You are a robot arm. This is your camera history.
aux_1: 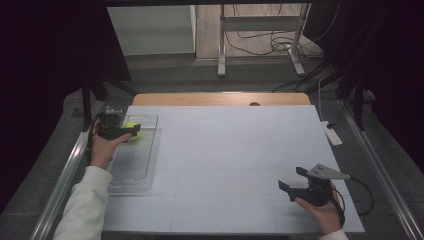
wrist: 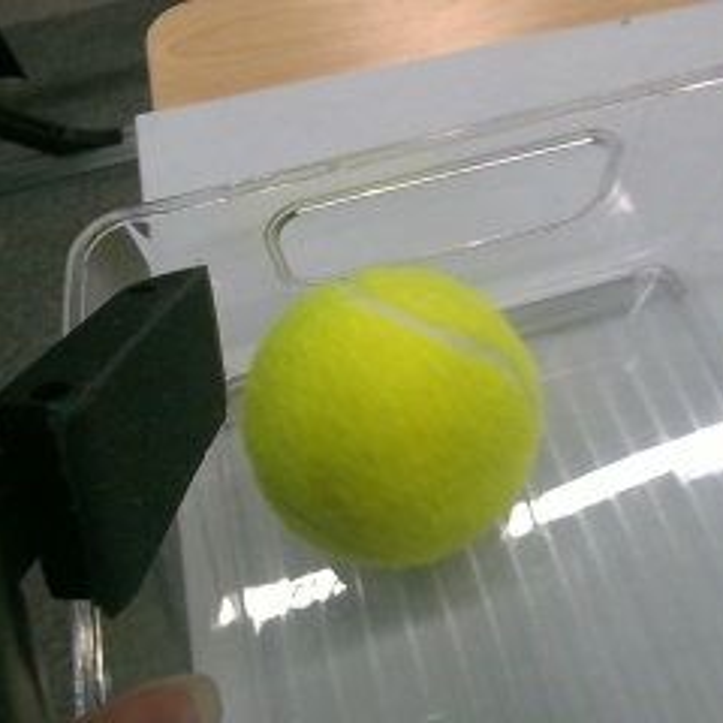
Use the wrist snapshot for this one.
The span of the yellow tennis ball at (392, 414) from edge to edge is 0.062 metres.
